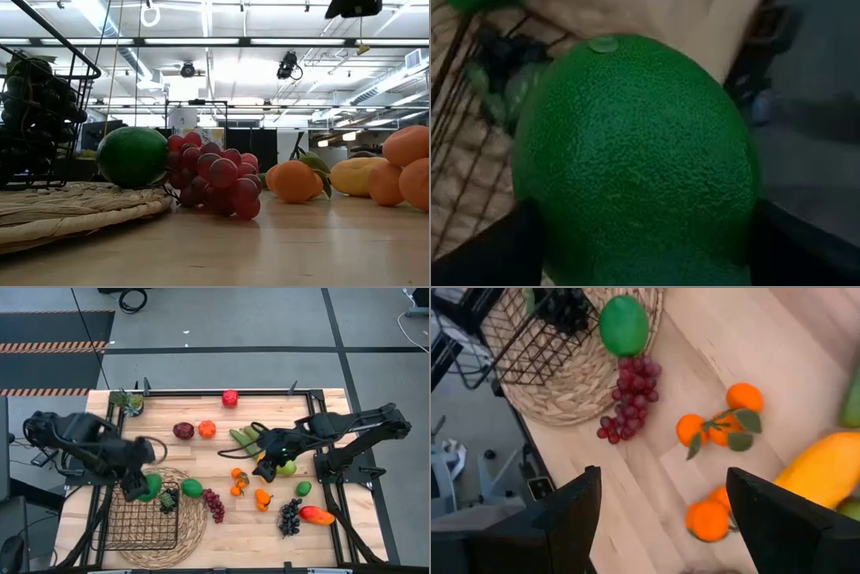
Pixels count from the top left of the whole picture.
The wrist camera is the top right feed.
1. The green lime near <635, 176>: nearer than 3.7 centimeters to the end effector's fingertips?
yes
